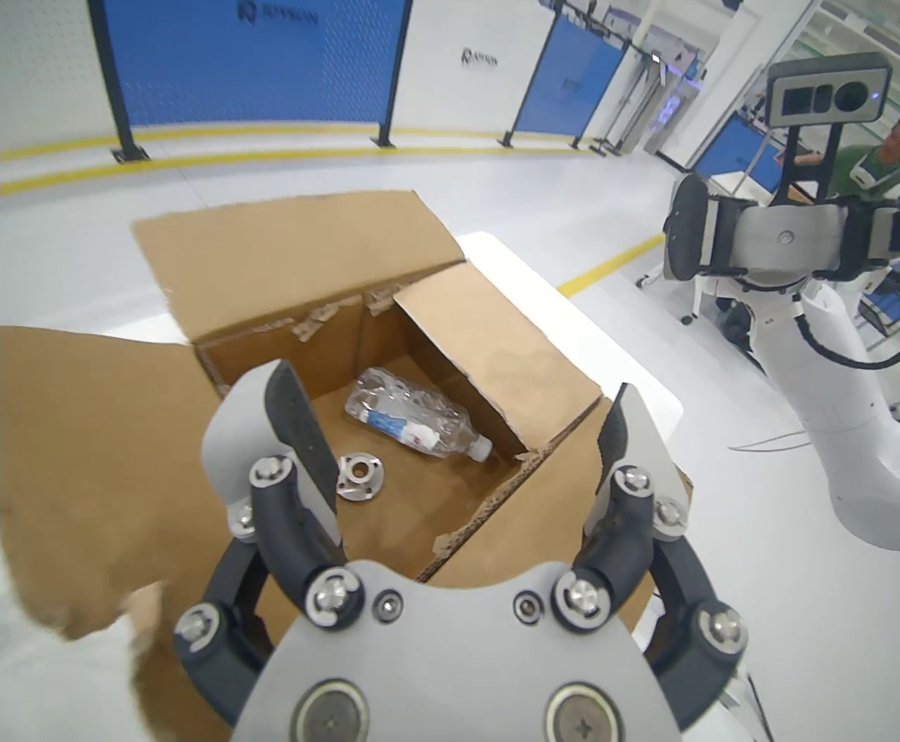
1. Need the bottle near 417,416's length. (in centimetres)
18.2 cm
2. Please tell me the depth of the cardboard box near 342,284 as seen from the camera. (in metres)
0.321 m
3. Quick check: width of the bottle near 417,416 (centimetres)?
7.7 cm
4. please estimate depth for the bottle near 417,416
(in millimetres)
404 mm
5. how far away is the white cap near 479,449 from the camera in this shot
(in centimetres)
40.4 cm
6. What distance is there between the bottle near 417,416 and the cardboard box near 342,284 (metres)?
0.173 m
